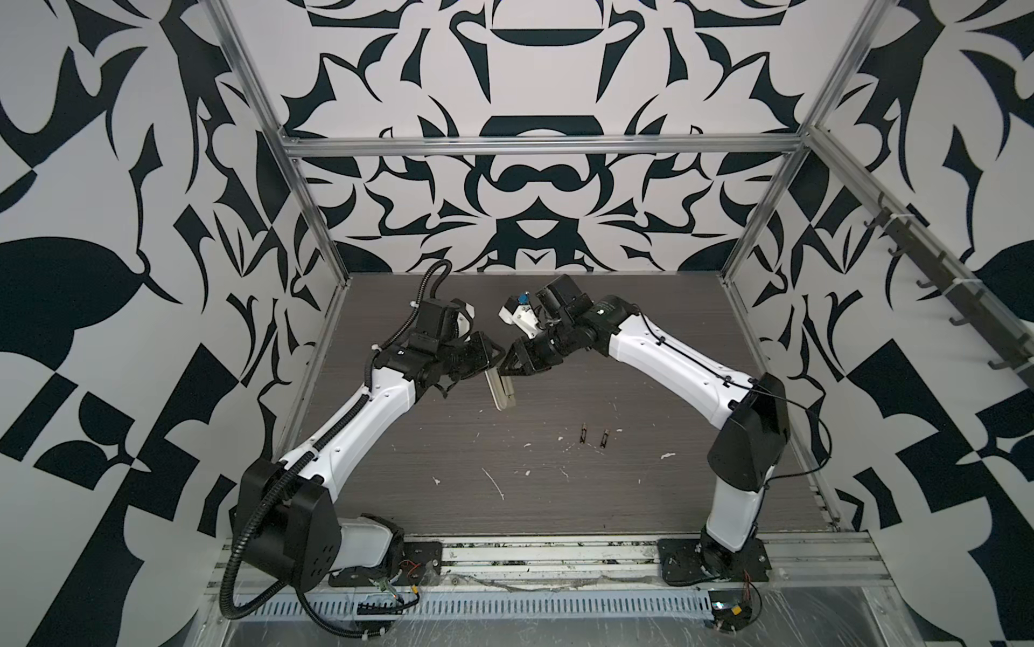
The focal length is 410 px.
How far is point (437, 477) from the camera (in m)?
0.855
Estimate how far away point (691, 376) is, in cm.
51.2
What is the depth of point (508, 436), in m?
0.913
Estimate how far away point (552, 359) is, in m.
0.702
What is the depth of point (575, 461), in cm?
88.0
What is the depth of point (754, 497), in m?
0.529
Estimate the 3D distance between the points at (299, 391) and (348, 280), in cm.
36.9
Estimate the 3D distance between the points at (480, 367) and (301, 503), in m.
0.364
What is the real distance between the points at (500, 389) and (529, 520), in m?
0.270
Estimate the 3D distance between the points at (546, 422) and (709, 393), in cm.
49.3
